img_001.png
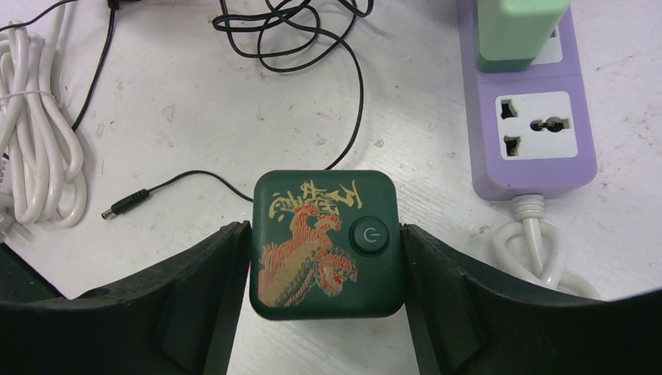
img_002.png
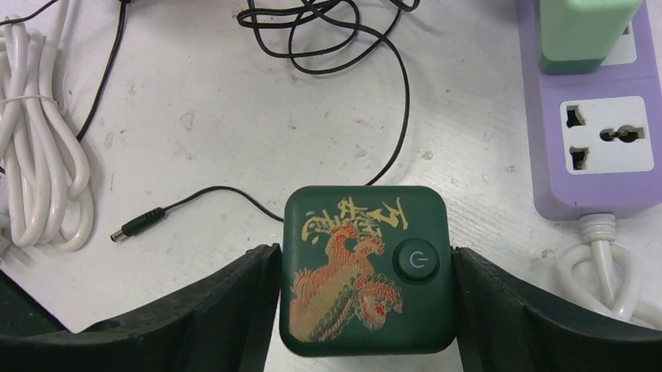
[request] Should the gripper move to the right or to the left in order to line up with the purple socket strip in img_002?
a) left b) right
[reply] b)
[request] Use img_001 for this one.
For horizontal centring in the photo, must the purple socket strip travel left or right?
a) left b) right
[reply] a)
